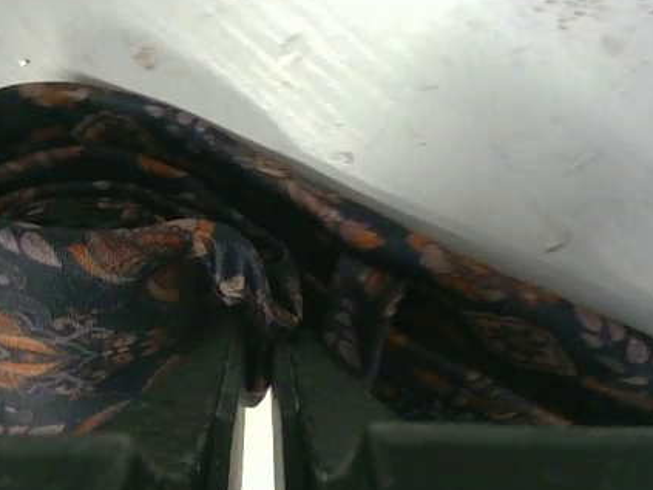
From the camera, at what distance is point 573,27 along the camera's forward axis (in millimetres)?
91

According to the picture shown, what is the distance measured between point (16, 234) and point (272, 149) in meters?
0.048

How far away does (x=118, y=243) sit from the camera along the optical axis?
109mm

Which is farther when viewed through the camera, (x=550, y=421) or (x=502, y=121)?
(x=550, y=421)

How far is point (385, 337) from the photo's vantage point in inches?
5.21

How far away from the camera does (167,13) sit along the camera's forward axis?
0.118 meters

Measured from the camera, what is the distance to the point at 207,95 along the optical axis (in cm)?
12.5

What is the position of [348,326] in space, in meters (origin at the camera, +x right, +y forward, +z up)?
(0.004, 0.127, -0.015)

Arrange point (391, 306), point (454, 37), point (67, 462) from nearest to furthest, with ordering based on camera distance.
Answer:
point (67, 462), point (454, 37), point (391, 306)

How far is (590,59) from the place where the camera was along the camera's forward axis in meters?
0.093

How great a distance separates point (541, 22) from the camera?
93 mm

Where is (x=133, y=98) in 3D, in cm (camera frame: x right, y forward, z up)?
(-3.9, 13.1, 2.9)

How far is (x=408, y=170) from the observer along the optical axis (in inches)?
4.59

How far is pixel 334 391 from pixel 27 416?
6.5cm

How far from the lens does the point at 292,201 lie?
0.124 meters

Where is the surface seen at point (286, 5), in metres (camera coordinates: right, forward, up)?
(-0.007, 0.107, 0.039)

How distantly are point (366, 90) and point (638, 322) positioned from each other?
0.059m

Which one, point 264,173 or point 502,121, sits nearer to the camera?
point 502,121

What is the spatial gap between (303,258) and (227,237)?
0.061 ft

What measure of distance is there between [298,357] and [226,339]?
0.58 inches

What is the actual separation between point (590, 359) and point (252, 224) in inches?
2.57

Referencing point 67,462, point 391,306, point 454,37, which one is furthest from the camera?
point 391,306

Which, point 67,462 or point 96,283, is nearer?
point 67,462
